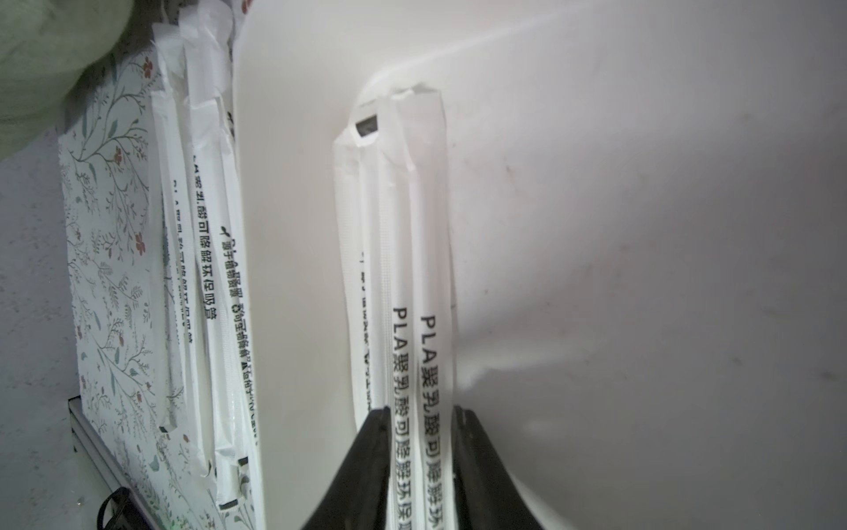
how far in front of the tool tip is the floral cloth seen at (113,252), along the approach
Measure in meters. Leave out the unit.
0.19
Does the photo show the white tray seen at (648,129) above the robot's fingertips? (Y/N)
Y.
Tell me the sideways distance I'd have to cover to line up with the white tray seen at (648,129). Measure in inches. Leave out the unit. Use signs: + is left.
-2
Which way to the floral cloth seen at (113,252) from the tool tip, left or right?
left
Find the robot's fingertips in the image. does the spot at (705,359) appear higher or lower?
Higher.
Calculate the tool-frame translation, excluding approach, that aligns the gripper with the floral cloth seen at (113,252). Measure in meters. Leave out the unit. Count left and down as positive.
(0.30, 0.03)
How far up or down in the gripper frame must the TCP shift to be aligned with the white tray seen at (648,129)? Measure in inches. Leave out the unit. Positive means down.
-3
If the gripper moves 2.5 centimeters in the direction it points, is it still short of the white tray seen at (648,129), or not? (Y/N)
N.
